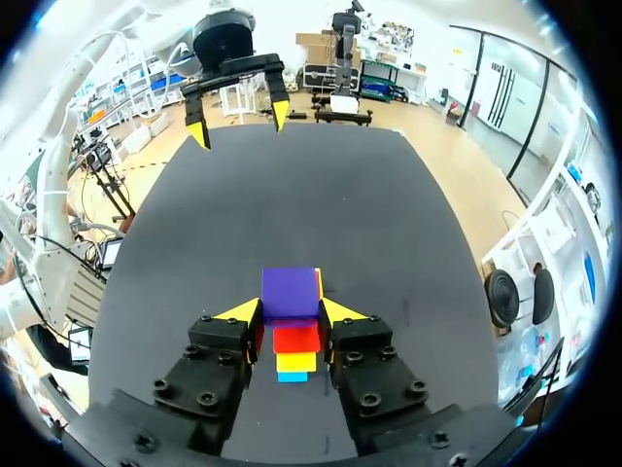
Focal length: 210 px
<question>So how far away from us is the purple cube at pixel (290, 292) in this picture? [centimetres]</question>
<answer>10.2 cm</answer>
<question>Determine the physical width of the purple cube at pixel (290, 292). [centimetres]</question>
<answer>2.9 cm</answer>
